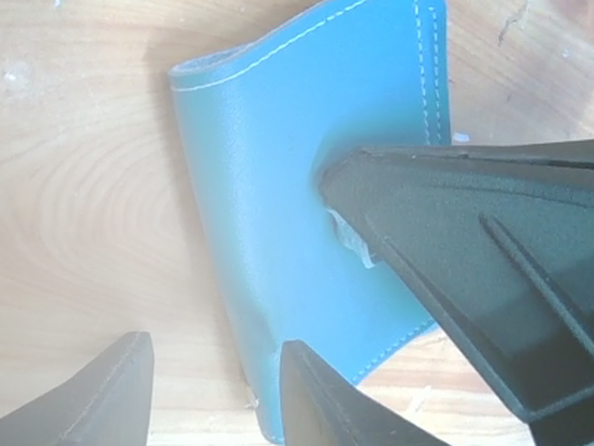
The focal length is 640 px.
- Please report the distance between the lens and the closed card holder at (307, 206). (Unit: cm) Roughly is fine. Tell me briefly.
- Depth: 15 centimetres.
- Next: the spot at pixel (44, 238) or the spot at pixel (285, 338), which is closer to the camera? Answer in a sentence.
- It's the spot at pixel (44, 238).
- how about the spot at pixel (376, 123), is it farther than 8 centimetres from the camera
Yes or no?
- yes
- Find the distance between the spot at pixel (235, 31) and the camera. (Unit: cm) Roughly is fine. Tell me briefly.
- Around 14 centimetres.
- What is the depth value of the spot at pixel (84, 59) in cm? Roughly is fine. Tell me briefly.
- Depth: 12 centimetres.
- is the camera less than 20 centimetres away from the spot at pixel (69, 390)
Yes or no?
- yes
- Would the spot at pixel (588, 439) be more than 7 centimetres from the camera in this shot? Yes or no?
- yes
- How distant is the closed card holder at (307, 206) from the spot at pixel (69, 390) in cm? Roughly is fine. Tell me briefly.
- ~7 centimetres
